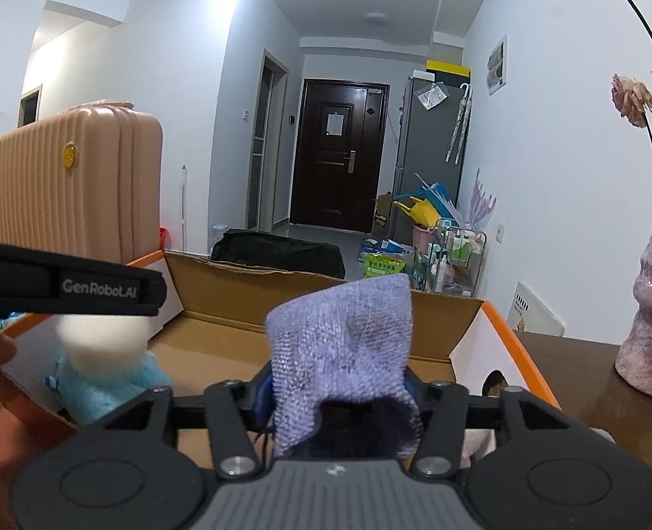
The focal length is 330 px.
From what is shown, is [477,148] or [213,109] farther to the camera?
[213,109]

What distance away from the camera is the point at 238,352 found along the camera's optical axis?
0.938 feet

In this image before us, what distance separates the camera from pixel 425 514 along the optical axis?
4.0 cm

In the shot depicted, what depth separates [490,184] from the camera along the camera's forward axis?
1737 millimetres

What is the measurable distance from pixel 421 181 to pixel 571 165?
178.0 centimetres

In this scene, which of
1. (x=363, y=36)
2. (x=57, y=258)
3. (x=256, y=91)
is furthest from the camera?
(x=363, y=36)

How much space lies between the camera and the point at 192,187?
2531 mm

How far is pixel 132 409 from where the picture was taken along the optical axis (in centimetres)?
7.1

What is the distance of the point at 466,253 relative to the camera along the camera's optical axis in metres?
1.64

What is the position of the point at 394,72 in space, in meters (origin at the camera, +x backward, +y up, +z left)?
(-3.886, 2.598, -0.881)

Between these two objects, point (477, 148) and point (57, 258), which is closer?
point (57, 258)

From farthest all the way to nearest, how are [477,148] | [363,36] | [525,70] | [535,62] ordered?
[363,36] > [477,148] > [525,70] > [535,62]

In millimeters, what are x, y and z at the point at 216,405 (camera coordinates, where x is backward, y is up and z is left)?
(-79, -36, 29)

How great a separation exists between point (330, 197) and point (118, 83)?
10.280ft

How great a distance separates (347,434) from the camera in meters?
0.10

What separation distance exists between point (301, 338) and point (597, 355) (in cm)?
43.6

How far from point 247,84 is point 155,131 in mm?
2852

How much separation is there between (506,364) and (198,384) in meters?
0.23

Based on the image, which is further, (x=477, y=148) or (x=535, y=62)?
(x=477, y=148)

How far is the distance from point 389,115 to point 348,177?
103.3cm

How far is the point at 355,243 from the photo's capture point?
4.09m

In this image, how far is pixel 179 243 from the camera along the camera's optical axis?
8.805 feet

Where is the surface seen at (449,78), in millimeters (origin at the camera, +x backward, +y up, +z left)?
(-2436, 1643, -1049)
